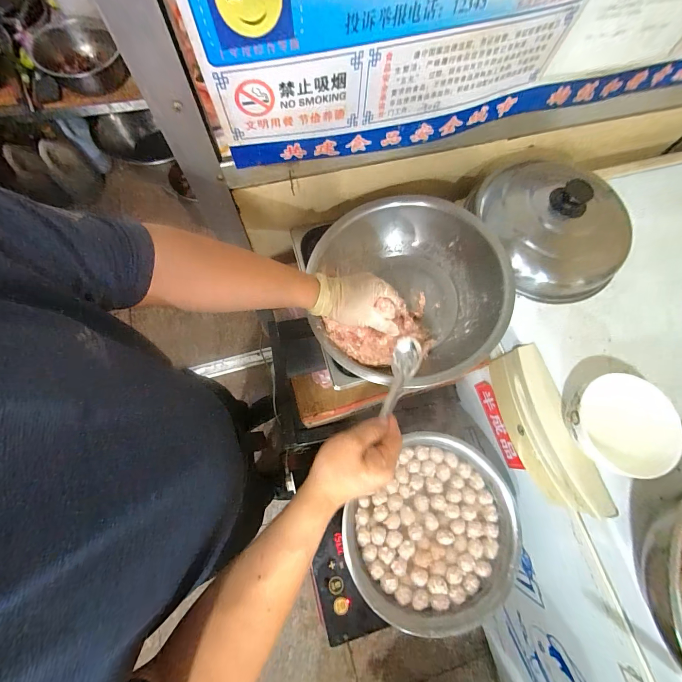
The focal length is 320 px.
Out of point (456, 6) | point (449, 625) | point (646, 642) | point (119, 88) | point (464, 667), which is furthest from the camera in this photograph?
point (119, 88)

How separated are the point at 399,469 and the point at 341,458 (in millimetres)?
363

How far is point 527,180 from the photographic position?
22.15 inches

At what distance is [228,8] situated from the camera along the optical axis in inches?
10.77

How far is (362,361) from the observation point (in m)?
0.51

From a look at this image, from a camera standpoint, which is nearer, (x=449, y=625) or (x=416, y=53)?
(x=416, y=53)

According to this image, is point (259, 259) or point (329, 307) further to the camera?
point (329, 307)

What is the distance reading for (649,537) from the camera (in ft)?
1.42

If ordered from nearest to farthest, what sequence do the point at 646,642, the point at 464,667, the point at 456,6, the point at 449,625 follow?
the point at 456,6 → the point at 646,642 → the point at 449,625 → the point at 464,667

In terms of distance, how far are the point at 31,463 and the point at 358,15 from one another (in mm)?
448

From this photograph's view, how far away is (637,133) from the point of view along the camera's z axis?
2.140 ft

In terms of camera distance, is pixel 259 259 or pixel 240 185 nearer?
pixel 259 259

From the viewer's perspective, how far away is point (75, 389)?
217 millimetres

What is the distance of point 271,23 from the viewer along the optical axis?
0.955 ft

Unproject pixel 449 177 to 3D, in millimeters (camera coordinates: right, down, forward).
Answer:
(213, -320, 623)

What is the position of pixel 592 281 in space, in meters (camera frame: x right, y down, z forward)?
(0.415, -0.097, 0.524)

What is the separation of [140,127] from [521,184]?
2110 mm

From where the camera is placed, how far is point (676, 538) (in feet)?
1.33

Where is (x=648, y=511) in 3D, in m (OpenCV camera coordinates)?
(0.435, 0.241, 0.449)

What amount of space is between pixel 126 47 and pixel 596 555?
871 mm

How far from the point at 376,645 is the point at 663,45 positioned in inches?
66.66

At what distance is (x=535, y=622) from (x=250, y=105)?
1.14 meters

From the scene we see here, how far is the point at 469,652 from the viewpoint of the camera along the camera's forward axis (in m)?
1.13
